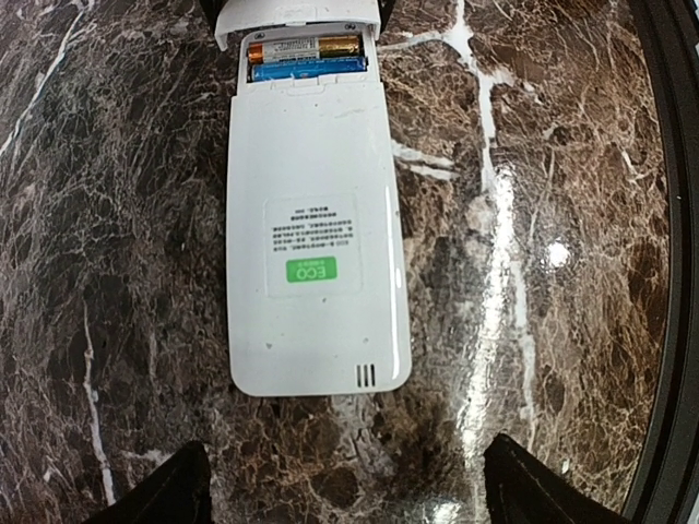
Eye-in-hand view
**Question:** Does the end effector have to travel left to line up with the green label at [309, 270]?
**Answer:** yes

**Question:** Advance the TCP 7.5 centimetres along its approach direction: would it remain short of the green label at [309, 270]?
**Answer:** no

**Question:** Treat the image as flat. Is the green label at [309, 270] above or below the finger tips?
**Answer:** above

